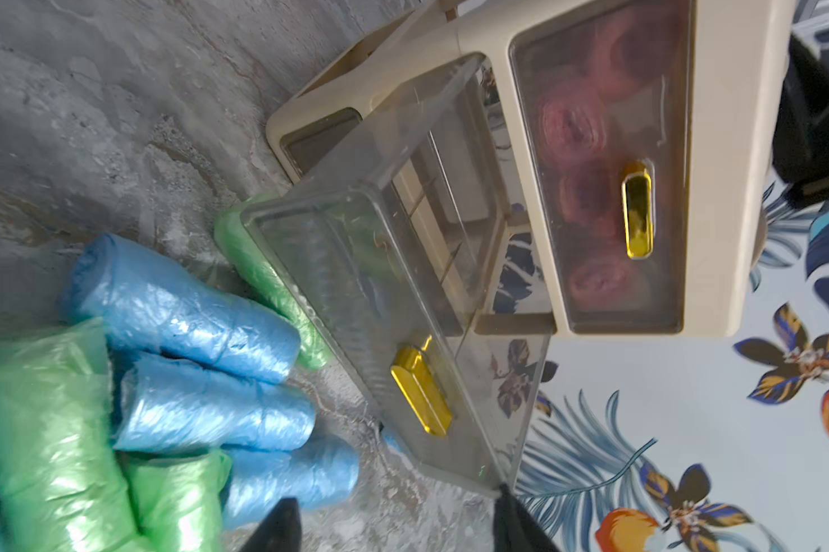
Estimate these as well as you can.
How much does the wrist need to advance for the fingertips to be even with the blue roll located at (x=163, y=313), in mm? 79 millimetres
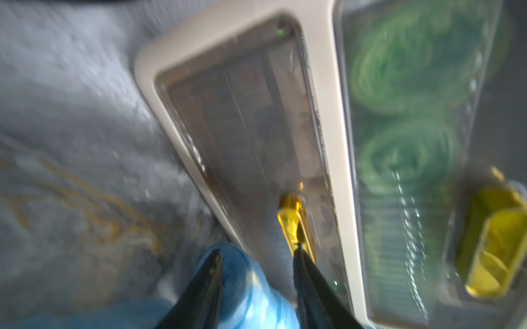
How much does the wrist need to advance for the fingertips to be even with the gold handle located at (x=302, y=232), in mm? 8 millimetres
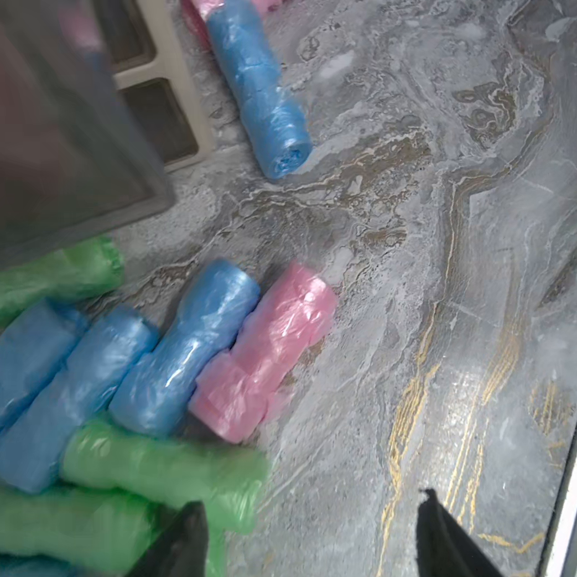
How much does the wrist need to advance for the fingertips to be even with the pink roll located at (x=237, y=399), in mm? 98 millimetres
